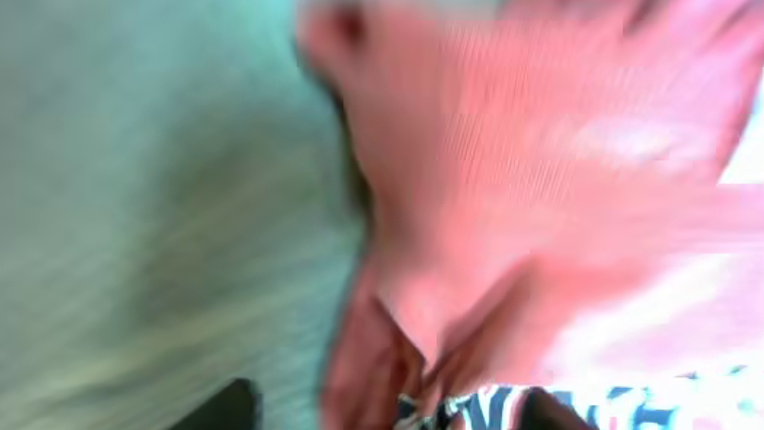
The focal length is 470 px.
where's the cloth located at (x=614, y=73) from the tool tip, lateral vertical and depth
Answer in cm.
right by 6.5 centimeters, up by 5.5 centimeters, forward by 7.2 centimeters

